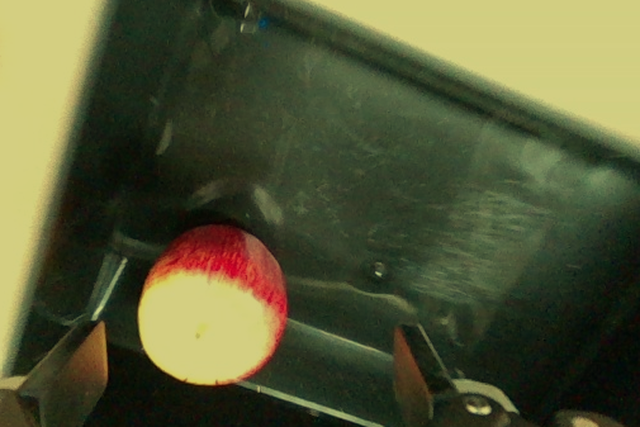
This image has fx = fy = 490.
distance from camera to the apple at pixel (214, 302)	224 mm.
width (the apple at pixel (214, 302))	71 mm.
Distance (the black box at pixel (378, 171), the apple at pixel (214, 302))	113 mm.
